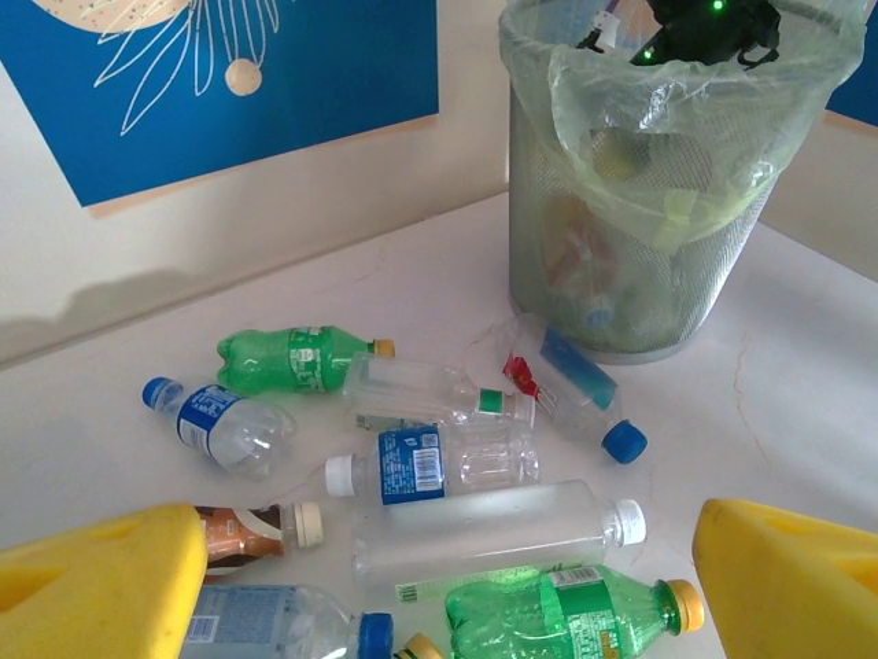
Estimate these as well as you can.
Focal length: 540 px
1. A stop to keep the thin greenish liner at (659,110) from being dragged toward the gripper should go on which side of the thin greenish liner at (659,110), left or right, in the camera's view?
Left.
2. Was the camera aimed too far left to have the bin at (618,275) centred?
Yes.
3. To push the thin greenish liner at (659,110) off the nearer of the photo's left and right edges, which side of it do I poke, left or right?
Left.
